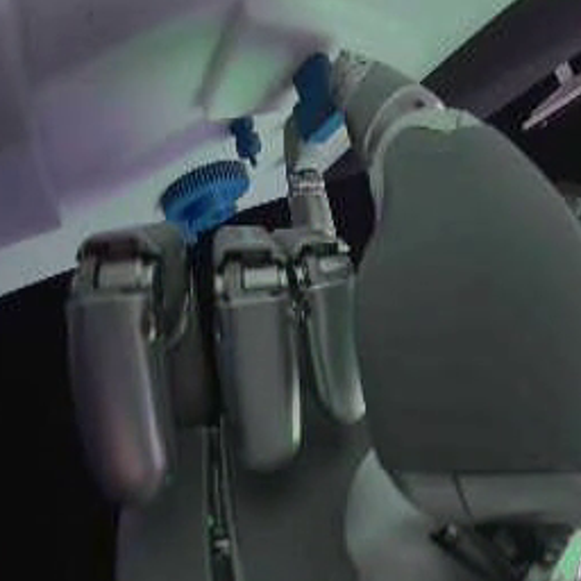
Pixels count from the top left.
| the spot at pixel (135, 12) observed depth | 6.8 centimeters |
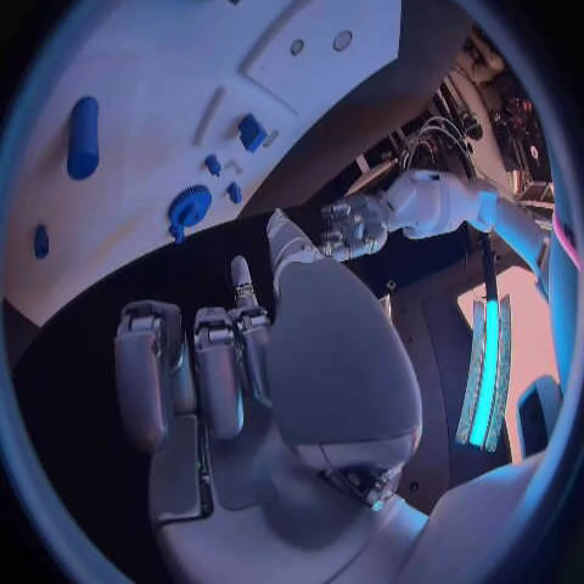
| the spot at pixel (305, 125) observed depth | 19.2 centimeters |
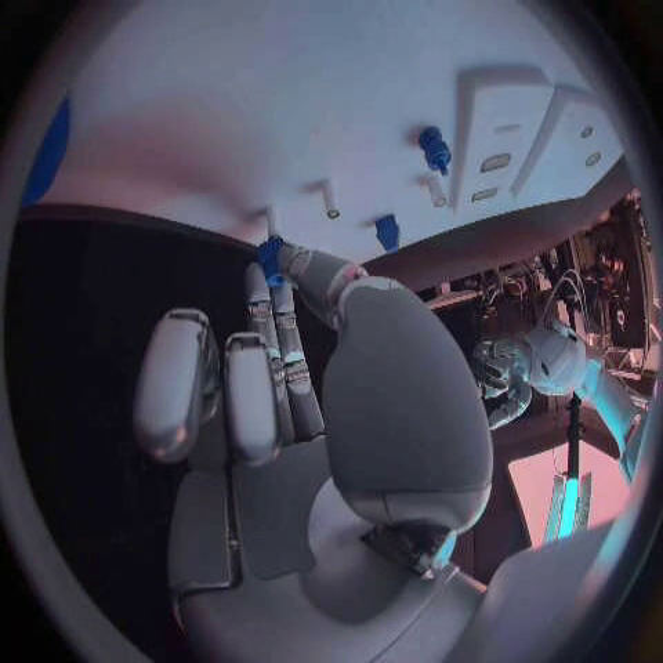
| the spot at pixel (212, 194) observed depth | 8.2 centimeters |
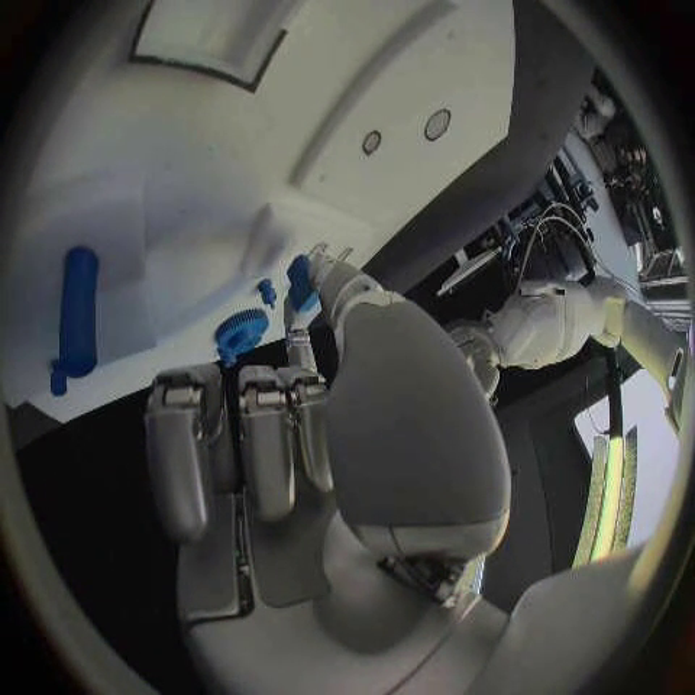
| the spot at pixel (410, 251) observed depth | 29.9 centimeters |
